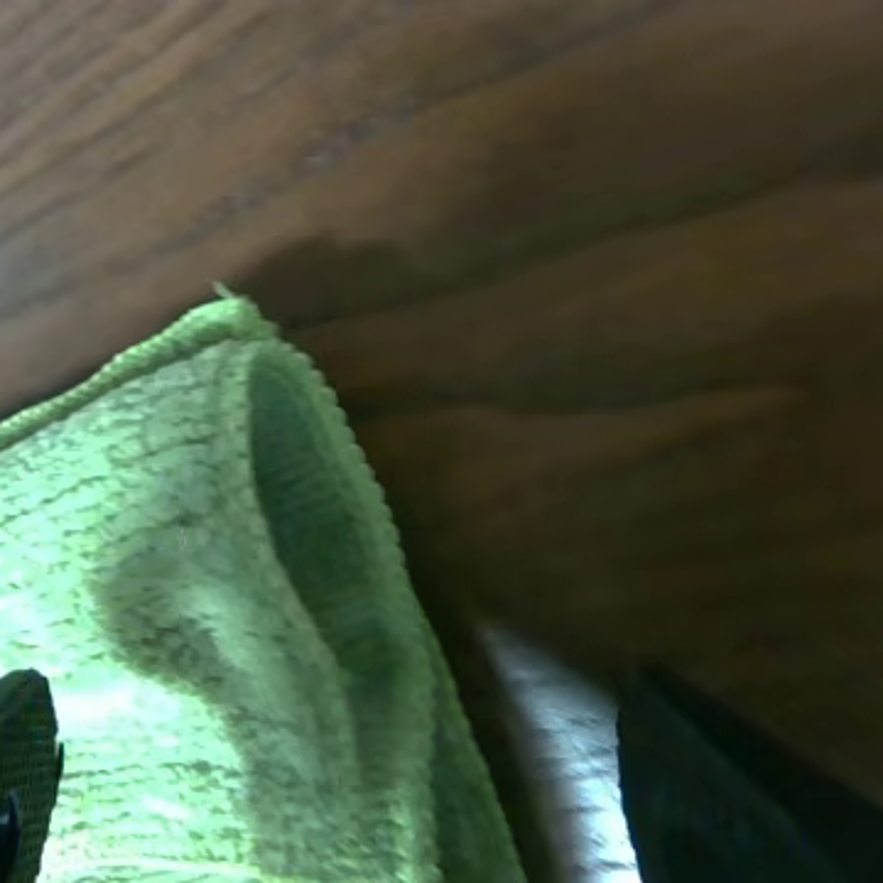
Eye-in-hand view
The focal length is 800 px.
Only counting the approach direction, the cloth at (x=143, y=550) is forward of the fingertip plane by 3.4 cm.
Aligning the TCP with the cloth at (x=143, y=550) requires a shift to the left.
